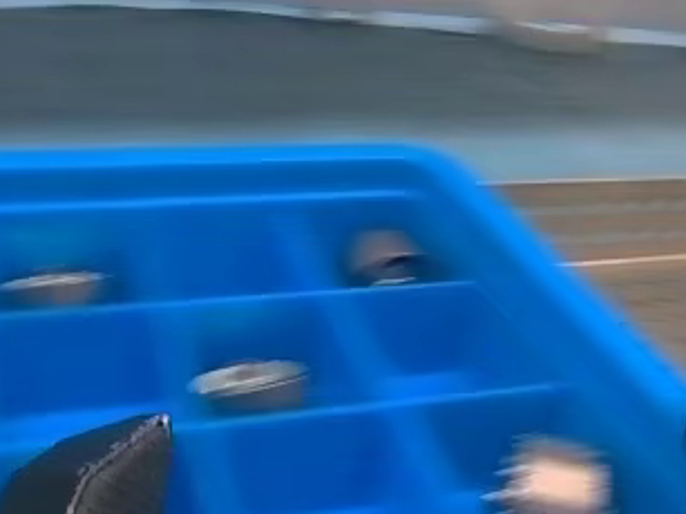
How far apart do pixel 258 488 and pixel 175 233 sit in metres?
0.105

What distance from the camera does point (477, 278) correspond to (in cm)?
28.6

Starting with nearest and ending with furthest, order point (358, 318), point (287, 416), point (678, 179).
point (287, 416) → point (358, 318) → point (678, 179)

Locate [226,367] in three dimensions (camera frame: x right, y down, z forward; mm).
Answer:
(-33, 32, 250)

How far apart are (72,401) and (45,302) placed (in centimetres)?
4.0

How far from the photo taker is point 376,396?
0.778 feet

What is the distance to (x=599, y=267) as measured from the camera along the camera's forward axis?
1.310 feet

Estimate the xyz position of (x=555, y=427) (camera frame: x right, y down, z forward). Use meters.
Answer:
(0.059, 0.048, 0.239)

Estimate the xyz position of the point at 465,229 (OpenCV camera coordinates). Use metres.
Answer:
(0.041, -0.009, 0.298)

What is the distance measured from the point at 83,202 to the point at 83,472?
217 mm

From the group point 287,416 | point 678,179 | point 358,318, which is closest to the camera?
point 287,416

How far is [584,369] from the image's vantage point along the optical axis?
23.6 centimetres

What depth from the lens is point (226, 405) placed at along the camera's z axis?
235mm

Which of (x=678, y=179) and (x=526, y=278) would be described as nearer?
(x=526, y=278)

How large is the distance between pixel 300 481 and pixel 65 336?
0.258 ft

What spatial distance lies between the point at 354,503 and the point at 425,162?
14.0cm

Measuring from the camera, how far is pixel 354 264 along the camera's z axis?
0.307 metres

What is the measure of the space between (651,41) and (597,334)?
22.15 inches

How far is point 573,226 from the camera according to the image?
38.7 centimetres

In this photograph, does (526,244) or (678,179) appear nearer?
(526,244)

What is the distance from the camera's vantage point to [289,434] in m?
0.217

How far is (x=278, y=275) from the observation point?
0.304 m

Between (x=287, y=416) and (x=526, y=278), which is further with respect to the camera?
(x=526, y=278)
